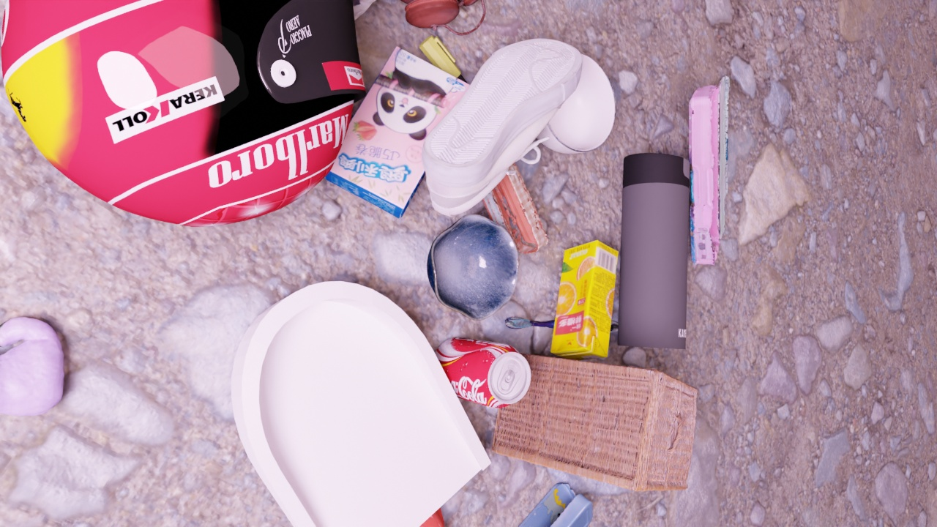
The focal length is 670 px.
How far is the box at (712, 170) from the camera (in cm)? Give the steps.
Edges: (709, 85), (706, 264)
Real size across the line of sight ≈ 24.7 cm
Apparent size = √((709 - 706)² + (264 - 85)²) = 179 px
Distance from the camera = focal length × real size / apparent size = 670 × 24.7 / 179 = 92.5 cm
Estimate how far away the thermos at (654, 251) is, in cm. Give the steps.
Edges: (658, 153), (651, 347)
Real size across the line of sight ≈ 24.6 cm
Apparent size = √((658 - 651)² + (347 - 153)²) = 194 px
Distance from the camera = focal length × real size / apparent size = 670 × 24.6 / 194 = 85.0 cm
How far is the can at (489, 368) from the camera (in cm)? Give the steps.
Edges: (438, 359), (531, 374)
Real size across the line of sight ≈ 9.8 cm
Apparent size = √((531 - 438)² + (374 - 359)²) = 94 px
Distance from the camera = focal length × real size / apparent size = 670 × 9.8 / 94 = 69.9 cm
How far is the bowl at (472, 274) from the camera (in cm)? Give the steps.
Edges: (472, 214), (472, 319)
Real size across the line of sight ≈ 11.1 cm
Apparent size = 319 - 214 = 105 px
Distance from the camera = focal length × real size / apparent size = 670 × 11.1 / 105 = 70.8 cm
